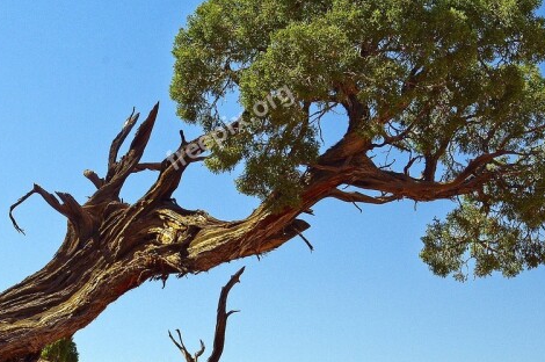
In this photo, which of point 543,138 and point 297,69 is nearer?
point 297,69

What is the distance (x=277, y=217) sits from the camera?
49.9 feet

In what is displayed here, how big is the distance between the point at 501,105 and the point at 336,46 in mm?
3678

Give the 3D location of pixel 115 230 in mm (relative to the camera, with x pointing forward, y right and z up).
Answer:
(16244, -2993, -937)

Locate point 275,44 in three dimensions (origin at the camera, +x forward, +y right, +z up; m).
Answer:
(14.45, 0.05, 2.31)

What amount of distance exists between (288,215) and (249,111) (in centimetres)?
197

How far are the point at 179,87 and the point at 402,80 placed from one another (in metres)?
5.12

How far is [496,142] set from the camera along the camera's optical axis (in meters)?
16.9

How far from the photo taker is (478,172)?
16941mm

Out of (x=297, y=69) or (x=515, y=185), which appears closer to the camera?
(x=297, y=69)

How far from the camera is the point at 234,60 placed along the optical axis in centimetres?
1706

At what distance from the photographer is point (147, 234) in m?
16.0

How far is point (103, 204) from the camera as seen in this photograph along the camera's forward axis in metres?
16.8

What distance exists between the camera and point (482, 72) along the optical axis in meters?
15.7

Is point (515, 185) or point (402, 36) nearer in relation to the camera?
point (402, 36)

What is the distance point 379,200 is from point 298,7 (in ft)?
13.0

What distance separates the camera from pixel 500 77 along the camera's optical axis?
51.1ft

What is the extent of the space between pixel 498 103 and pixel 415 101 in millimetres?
1633

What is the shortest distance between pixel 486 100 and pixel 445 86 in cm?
97

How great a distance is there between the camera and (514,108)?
16416 mm

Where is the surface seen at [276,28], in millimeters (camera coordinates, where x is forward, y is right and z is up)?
(16356, 78, 2930)
